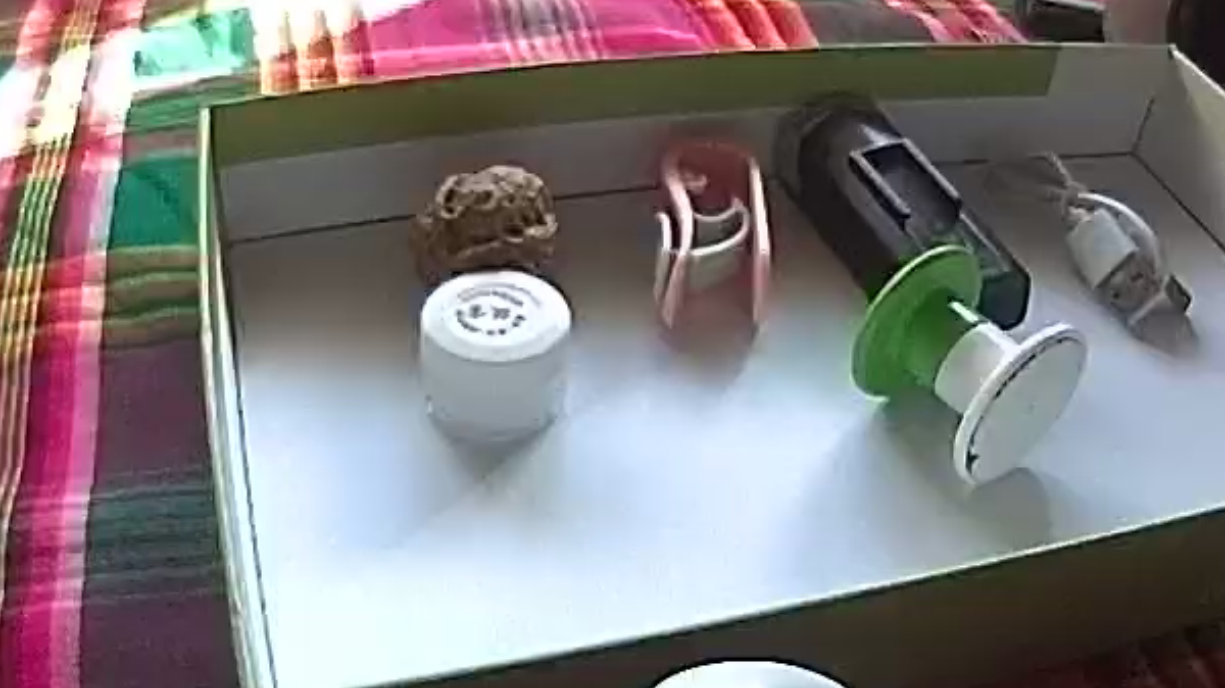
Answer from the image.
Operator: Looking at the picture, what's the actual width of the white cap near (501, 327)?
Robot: 1.0 in
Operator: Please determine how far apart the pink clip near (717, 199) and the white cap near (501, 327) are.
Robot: 2.8 in
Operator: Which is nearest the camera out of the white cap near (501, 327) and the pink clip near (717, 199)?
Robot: the white cap
